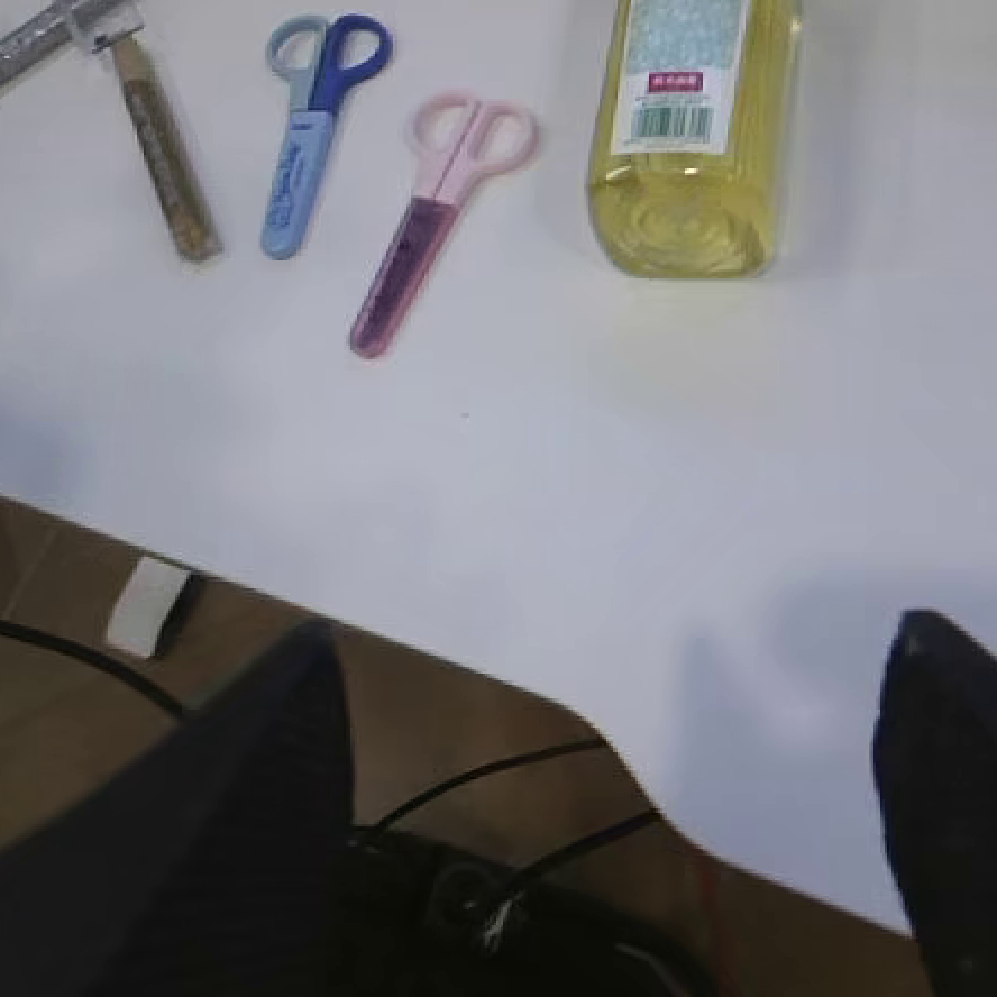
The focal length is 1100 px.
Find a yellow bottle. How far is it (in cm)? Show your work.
Position in the image: (710, 7)
Edge pixels: (604, 85), (787, 106)
Size in the image = √((787 - 604)² + (106 - 85)²) = 184 px
Actual size ≈ 6.2 cm
Distance from the camera = focal length · actual size / size in the image = 1100 · 6.2 / 184 = 37.1 cm
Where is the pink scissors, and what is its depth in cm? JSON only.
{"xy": [456, 165], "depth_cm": 43.1}
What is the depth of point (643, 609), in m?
0.346
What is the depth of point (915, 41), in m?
0.427
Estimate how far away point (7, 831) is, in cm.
110.8
